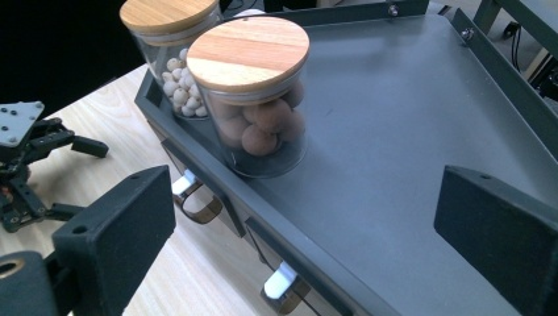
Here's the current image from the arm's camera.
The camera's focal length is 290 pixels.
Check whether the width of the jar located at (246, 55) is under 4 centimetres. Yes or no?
No.
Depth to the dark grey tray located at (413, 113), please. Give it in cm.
22.9 centimetres.
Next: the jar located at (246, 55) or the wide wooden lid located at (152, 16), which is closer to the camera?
The jar.
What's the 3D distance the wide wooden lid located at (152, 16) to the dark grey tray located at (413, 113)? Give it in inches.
8.2 inches.
